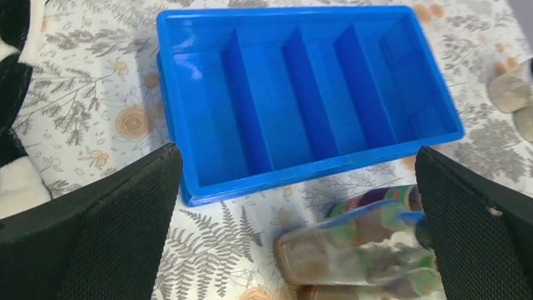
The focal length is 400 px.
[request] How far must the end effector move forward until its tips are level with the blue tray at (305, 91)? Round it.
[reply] 26 cm
